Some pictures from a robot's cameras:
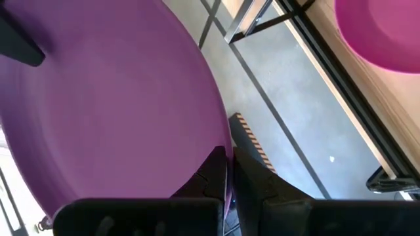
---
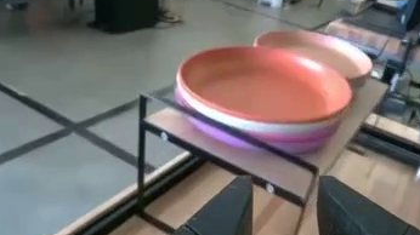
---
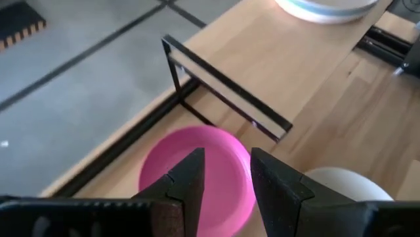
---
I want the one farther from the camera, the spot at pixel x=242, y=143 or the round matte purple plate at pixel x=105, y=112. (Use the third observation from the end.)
spot at pixel x=242, y=143
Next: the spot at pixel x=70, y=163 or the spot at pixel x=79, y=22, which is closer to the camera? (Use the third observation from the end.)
spot at pixel x=79, y=22
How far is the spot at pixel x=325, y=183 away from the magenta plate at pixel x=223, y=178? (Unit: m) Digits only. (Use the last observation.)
0.176
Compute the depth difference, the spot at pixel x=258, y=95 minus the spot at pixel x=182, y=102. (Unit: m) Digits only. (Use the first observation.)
1.908
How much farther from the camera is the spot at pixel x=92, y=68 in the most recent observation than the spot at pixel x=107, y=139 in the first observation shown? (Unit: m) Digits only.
1.448
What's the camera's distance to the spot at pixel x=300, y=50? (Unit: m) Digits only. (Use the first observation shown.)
1.434
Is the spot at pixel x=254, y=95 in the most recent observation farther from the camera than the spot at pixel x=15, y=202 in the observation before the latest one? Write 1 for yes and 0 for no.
0
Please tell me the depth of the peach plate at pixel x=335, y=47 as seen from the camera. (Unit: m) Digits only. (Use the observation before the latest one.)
0.645
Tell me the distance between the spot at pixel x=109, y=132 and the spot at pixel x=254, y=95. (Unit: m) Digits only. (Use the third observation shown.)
1.309
